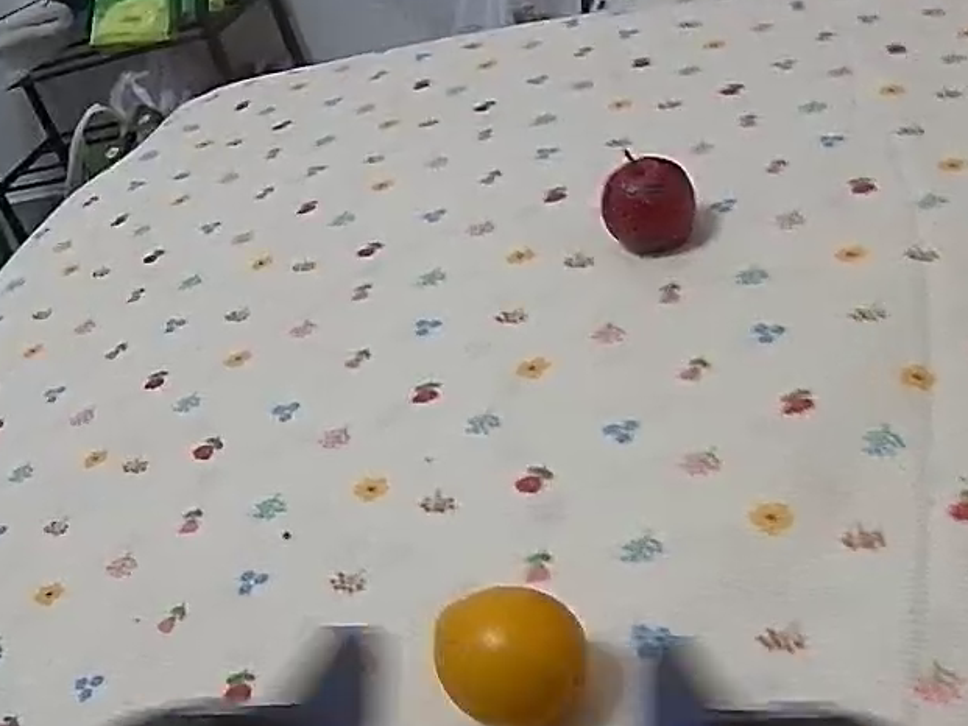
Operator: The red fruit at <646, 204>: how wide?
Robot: About 0.024 metres.
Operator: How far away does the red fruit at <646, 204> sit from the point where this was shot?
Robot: About 0.285 metres.
